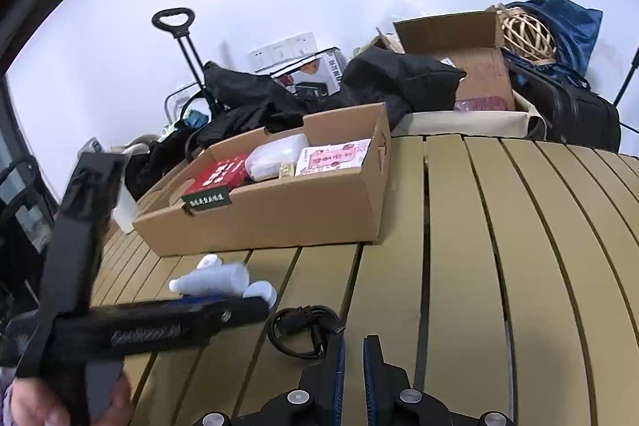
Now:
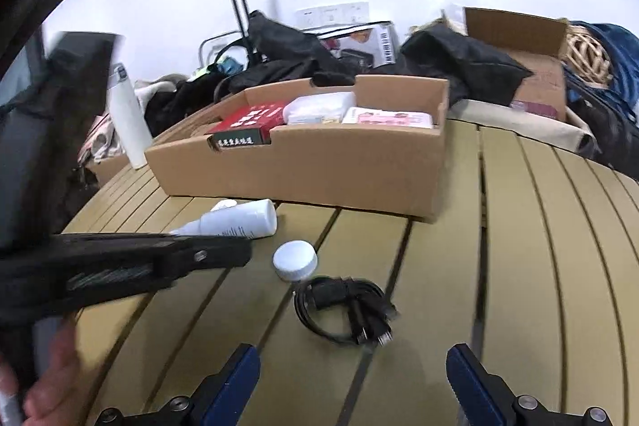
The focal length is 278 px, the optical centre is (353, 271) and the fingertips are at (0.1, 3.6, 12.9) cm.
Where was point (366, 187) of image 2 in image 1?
[317, 226]
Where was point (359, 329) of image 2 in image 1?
[319, 347]
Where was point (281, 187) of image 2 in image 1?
[252, 236]
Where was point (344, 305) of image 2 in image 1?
[308, 329]
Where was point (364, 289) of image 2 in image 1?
[318, 314]
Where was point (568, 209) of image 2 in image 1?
[515, 202]
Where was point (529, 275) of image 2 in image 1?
[470, 273]
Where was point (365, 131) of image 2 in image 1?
[307, 181]
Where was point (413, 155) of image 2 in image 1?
[353, 191]
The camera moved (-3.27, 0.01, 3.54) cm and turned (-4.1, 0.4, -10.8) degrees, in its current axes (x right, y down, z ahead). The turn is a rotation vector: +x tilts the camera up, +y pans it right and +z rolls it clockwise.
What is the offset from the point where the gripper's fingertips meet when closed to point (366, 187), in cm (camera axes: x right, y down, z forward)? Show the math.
Match in image 1: (317, 226)
Lens distortion: small
Without the rotation = (317, 226) rotated by (4.1, -0.4, 10.8) degrees = (326, 199)
Disparity in x = 326 - 366 = -40 px
Pixels from centre = 326 - 353 = -27 px
Depth = (focal length × move right - pixels from centre × move ahead) / disparity = (278 × (-3.27) - (-27) × 3.54) / (-40) = (-909.06 - (-95.58)) / (-40) = -813.48 / (-40) = 20.3 cm
Right of the camera ≈ 1.0 cm
Down from the camera ≈ -6.4 cm
From the fingertips = (right, down, depth) - fingertips = (1.0, -6.4, 20.3) - (0.1, 3.6, 12.9) = (0.9, -10.0, 7.4) cm
Between the fingers? no
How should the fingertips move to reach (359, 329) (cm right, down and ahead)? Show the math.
Match in image 1: (319, 347)
Lens distortion: small
Without the rotation = (319, 347) rotated by (4.1, -0.4, 10.8) degrees = (306, 318)
Disparity in x = 306 - 359 = -53 px
Pixels from centre = 306 - 353 = -47 px
Depth = (focal length × move right - pixels from centre × move ahead) / disparity = (278 × (-3.27) - (-47) × 3.54) / (-53) = (-909.06 - (-166.38)) / (-53) = -742.68 / (-53) = 14.0 cm
Right of the camera = (x - centre x) × depth / focal length = (359 - 353) × 14.0 / 278 = 0.3 cm
Down from the camera = (y - centre y) × depth / focal length = (329 - 271) × 14.0 / 278 = 2.9 cm
From the fingertips = (right, down, depth) - fingertips = (0.3, 2.9, 14.0) - (0.1, 3.6, 12.9) = (0.2, -0.7, 1.1) cm
Between the fingers? maybe
